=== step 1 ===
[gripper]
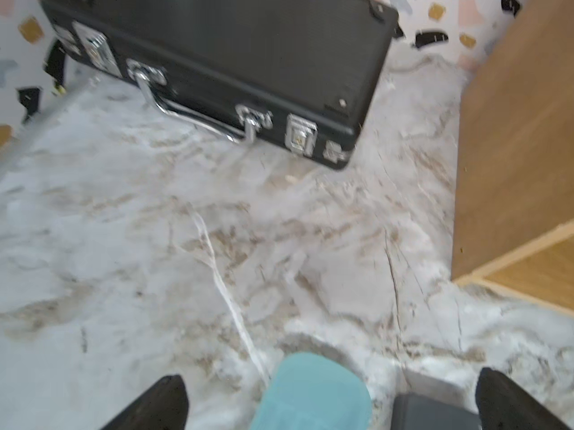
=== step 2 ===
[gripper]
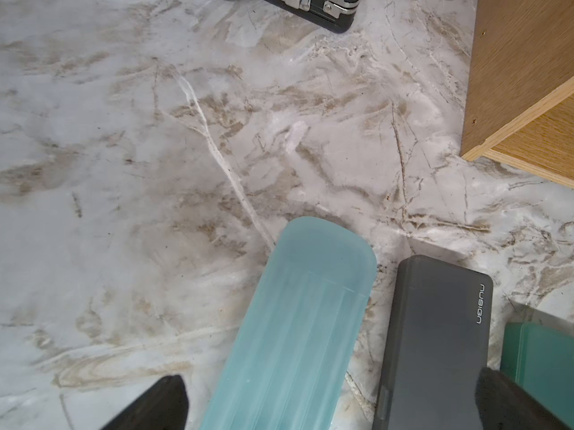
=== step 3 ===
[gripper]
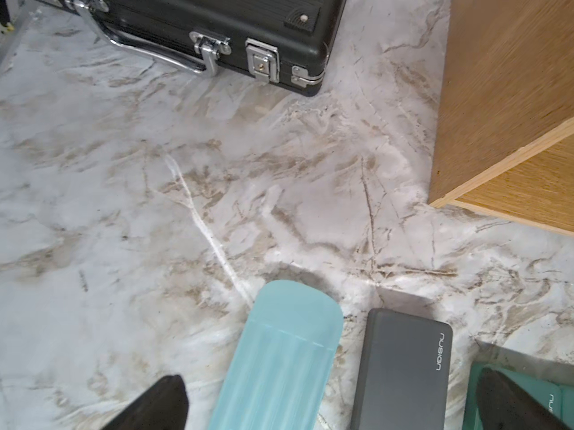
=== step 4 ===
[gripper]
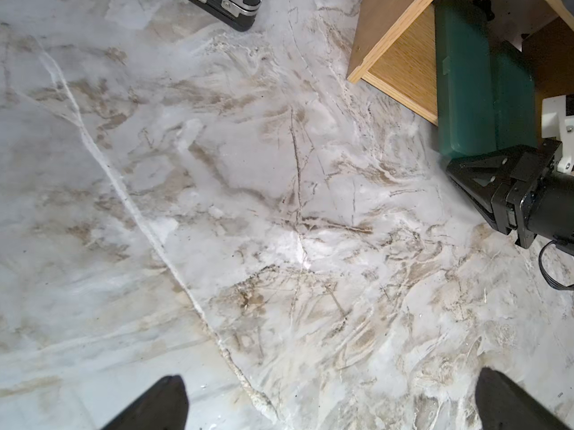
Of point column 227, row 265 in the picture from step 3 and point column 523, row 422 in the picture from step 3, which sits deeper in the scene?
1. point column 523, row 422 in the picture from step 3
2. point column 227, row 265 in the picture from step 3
2
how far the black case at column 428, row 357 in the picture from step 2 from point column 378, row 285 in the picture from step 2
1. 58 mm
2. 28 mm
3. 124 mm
1
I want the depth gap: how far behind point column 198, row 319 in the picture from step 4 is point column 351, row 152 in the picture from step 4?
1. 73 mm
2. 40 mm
1
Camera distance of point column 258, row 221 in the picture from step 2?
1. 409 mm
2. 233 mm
2
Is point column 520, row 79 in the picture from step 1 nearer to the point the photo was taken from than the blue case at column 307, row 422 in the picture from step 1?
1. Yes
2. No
2
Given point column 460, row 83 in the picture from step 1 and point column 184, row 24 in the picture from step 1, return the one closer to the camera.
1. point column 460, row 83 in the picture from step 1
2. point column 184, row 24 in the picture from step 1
2
